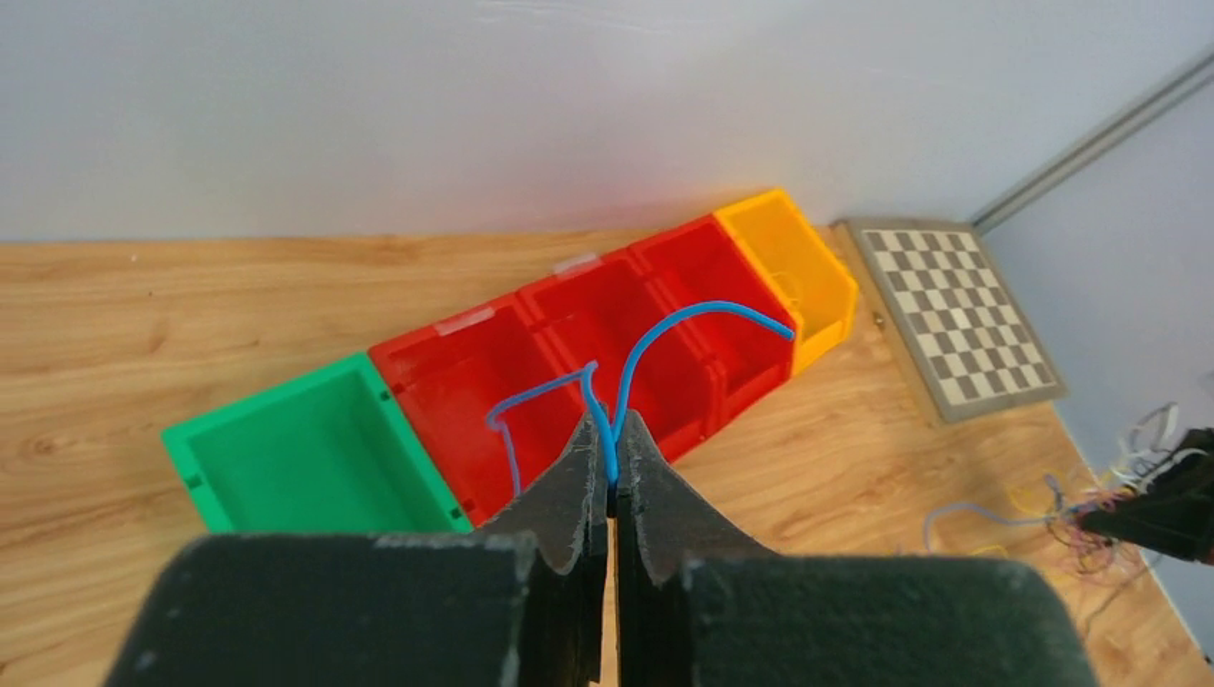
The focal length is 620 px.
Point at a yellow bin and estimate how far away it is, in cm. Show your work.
Location: (806, 278)
Opposite edges: (759, 195), (833, 345)
Apparent span = √((833 − 759)² + (345 − 195)²) = 167 px
True span ≈ 18.1 cm
Distance from the camera = focal length × true span ÷ apparent span = 620 × 18.1 ÷ 167 = 67.2 cm
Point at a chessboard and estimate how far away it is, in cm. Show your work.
Location: (958, 332)
Opposite edges: (904, 221), (1000, 410)
Apparent span = √((1000 − 904)² + (410 − 221)²) = 212 px
True span ≈ 28.5 cm
Distance from the camera = focal length × true span ÷ apparent span = 620 × 28.5 ÷ 212 = 83.3 cm
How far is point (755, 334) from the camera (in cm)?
62.5
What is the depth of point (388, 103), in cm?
41.9
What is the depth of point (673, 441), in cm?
51.8
